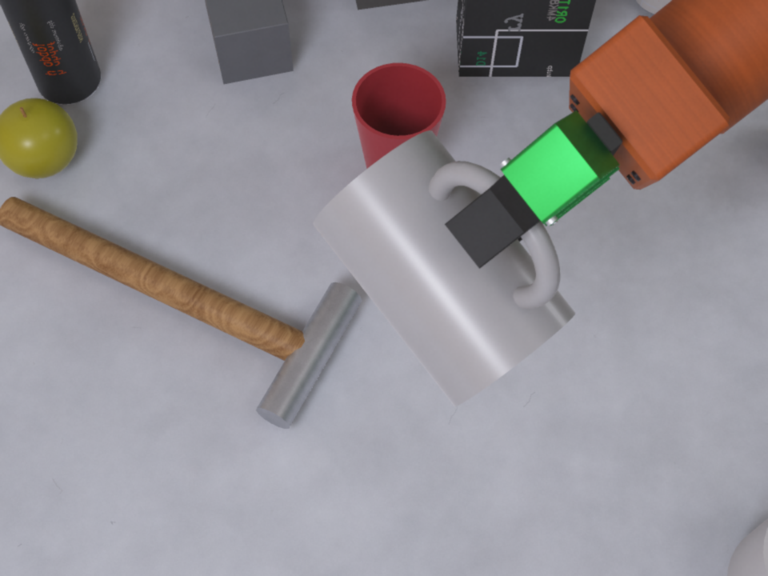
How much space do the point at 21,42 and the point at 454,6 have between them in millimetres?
363

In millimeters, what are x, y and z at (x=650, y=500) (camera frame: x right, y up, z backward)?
(184, -146, -746)

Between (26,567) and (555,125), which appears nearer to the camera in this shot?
(555,125)

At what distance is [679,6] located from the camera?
43.7 centimetres

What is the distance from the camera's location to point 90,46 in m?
0.867

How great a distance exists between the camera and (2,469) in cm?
75.3

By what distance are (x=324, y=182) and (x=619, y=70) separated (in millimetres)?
478

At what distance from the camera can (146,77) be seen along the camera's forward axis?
909 mm

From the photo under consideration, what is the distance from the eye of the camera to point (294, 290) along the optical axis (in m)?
0.818

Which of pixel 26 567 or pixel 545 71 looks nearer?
pixel 26 567

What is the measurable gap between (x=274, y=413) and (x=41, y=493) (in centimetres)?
17.0

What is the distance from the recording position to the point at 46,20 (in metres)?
0.802

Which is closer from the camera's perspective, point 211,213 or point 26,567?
point 26,567

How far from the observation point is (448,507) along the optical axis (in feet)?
2.437

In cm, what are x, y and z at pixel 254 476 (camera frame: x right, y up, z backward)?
(-9.0, -13.1, -75.2)

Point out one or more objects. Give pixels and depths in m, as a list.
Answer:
- hammer (205, 305): 0.785 m

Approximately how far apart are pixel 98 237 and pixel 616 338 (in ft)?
1.290

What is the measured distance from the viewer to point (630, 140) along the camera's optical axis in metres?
0.405
